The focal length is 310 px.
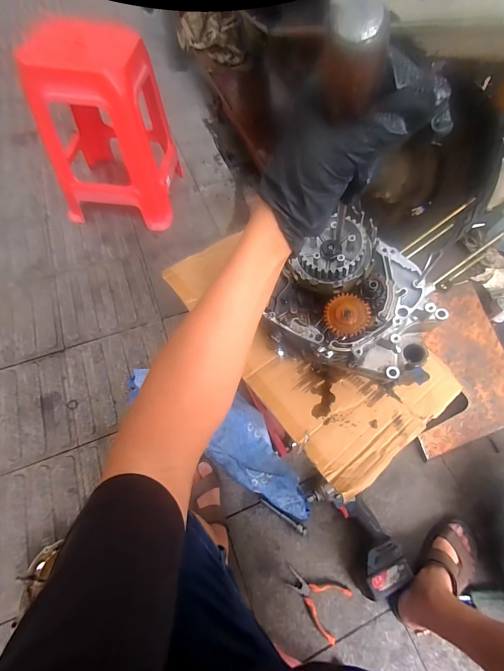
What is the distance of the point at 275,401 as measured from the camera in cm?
52.7

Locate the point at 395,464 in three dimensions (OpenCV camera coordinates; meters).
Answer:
(0.385, 0.347, 0.822)

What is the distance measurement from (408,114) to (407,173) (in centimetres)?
85.1

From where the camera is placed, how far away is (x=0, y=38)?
1513 mm

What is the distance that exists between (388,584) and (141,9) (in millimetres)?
2595

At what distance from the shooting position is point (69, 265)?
3.428 ft

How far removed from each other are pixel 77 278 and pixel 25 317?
0.202m

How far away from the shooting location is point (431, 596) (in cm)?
59.4

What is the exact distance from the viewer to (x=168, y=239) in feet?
3.722

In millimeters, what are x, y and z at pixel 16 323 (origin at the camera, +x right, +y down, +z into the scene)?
(-754, -39, 984)

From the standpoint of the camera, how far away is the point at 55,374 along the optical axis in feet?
2.989

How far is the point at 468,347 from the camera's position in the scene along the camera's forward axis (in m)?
0.892

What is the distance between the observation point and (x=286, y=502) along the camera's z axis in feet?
2.423

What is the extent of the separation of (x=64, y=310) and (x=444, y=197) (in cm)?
114.8

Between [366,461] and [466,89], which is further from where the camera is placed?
[466,89]

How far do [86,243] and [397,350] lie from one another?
107.7 cm

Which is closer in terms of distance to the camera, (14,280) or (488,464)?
(488,464)

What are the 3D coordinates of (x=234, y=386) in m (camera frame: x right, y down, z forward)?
(-0.017, 0.048, 0.293)

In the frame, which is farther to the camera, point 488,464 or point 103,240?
point 103,240

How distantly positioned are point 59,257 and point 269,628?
1.207 metres

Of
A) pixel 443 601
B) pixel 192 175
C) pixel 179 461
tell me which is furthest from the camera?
pixel 192 175

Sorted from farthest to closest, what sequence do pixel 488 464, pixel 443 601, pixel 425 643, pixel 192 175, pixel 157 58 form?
pixel 157 58, pixel 192 175, pixel 488 464, pixel 425 643, pixel 443 601

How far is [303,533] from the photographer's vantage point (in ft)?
2.413
